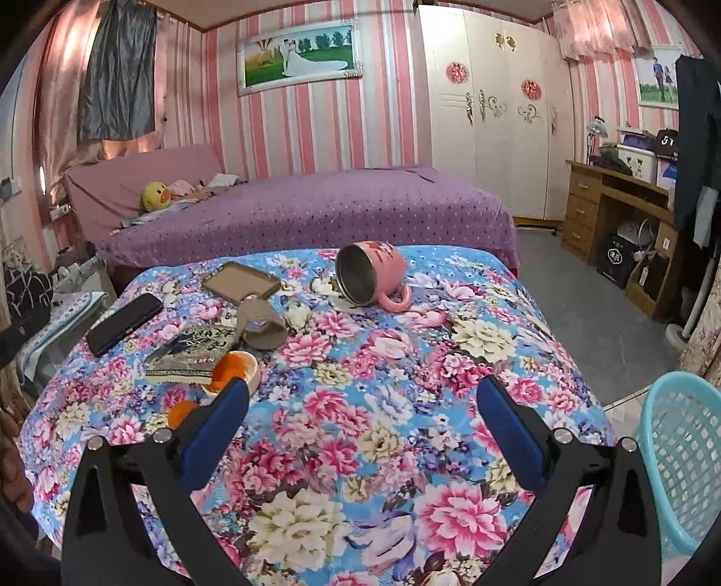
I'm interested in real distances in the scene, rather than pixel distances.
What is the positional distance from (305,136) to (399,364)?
2.885 metres

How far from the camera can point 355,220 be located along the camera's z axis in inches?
38.07

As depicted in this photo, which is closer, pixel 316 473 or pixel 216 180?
pixel 316 473

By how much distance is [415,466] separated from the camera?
16.4 centimetres

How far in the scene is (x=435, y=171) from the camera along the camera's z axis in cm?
181.1

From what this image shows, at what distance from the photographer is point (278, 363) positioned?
264mm

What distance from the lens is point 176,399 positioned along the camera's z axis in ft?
0.724

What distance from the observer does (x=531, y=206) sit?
2.192m

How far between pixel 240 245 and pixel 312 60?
96.34 inches

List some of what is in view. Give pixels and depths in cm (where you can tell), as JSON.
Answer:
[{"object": "bent brown cardboard roll", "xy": [262, 327], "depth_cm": 27.8}, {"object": "pink mug", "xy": [372, 275], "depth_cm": 33.9}, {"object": "orange peel cup", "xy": [235, 370]}, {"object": "small patterned book", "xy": [192, 350], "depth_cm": 24.9}, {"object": "flowery cloth", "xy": [361, 406], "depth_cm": 21.7}, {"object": "light blue basket", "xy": [685, 460]}]

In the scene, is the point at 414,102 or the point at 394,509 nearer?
the point at 394,509

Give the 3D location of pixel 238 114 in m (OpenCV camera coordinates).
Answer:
(-1.324, -1.960, 2.316)

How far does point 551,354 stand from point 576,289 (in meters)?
1.505

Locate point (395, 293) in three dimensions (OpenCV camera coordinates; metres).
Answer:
(0.044, -0.004, 0.357)

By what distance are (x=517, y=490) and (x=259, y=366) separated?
0.255 meters

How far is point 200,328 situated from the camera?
0.289 metres

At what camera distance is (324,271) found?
1.374 feet

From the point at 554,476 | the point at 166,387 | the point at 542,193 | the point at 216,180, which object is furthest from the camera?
the point at 216,180
